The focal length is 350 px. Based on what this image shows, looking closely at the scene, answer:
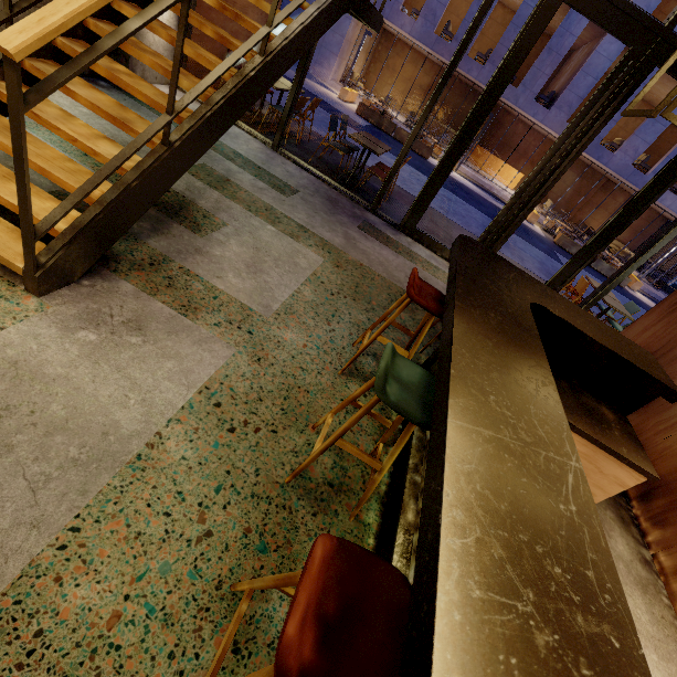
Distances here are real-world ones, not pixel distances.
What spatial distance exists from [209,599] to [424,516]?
118 centimetres

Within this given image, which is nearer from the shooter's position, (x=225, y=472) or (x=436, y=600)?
(x=436, y=600)

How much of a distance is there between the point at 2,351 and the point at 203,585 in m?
1.58

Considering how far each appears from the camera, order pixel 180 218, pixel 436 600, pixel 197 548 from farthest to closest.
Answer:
1. pixel 180 218
2. pixel 197 548
3. pixel 436 600

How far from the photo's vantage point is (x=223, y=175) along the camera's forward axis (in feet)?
15.0

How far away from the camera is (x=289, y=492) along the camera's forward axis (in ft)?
6.64

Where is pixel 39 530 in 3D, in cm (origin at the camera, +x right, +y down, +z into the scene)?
(-122, 78, 144)

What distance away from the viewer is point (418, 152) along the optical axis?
17.0m

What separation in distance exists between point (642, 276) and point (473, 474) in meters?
24.1

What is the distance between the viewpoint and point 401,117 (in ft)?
79.2

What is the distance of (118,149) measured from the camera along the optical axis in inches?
99.7

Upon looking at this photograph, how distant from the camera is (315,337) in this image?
10.2ft

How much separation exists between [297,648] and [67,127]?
10.5 ft

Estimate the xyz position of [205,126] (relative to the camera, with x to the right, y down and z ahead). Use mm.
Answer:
(-1000, -1602, 2704)

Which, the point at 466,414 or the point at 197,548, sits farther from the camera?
the point at 197,548

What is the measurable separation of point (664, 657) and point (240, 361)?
3.60 meters

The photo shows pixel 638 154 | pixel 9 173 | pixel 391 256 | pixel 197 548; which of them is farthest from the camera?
pixel 638 154

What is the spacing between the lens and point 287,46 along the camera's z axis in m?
3.10

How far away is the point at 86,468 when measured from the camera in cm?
166

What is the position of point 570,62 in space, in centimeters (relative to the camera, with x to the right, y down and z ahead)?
(1324, -1574, 2027)

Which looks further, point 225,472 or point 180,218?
point 180,218

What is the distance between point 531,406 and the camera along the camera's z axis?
4.90ft

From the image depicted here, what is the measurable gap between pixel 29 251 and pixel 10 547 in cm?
150
